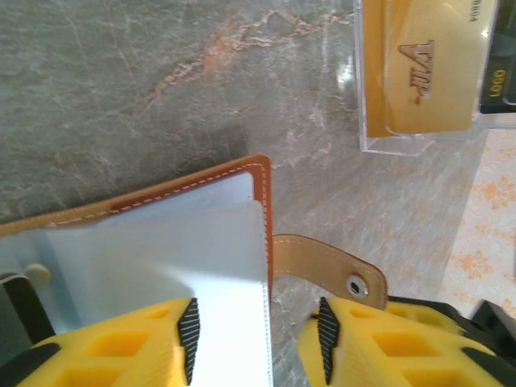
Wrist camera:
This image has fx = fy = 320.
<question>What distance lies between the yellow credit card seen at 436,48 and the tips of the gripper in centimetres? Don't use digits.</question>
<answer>Fifteen centimetres</answer>
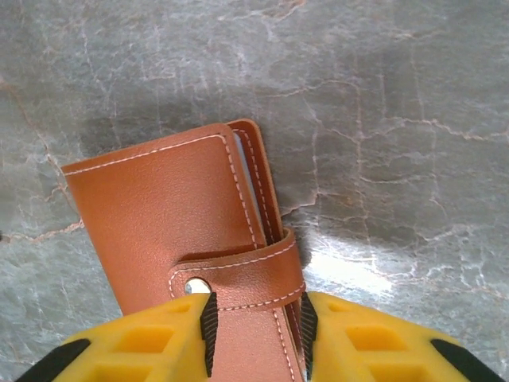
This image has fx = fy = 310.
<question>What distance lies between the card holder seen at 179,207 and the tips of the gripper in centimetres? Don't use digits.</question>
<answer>Four centimetres</answer>
